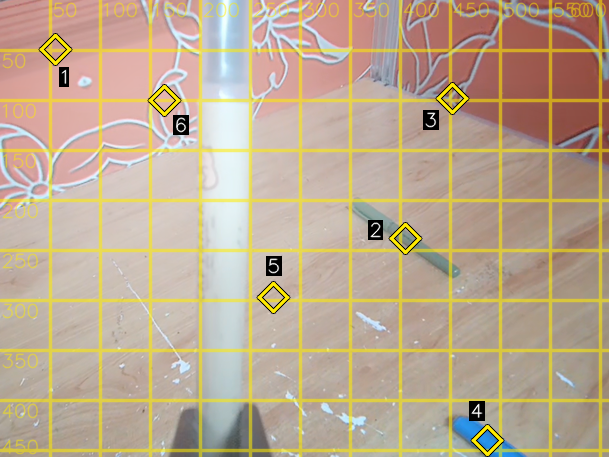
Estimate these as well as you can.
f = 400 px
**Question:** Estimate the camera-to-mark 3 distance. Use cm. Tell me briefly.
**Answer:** About 80.0 centimetres.

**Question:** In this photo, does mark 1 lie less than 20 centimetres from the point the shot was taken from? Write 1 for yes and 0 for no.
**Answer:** 0

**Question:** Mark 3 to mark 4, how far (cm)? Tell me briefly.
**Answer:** Best guess: 61.7 centimetres.

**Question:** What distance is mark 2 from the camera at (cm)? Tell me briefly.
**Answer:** Around 46.9 centimetres.

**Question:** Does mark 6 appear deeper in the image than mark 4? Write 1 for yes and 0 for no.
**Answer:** 1

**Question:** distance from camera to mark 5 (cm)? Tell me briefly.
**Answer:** Its depth is about 41.3 centimetres.

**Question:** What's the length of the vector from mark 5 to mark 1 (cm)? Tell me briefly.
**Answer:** 43.7 centimetres or so.

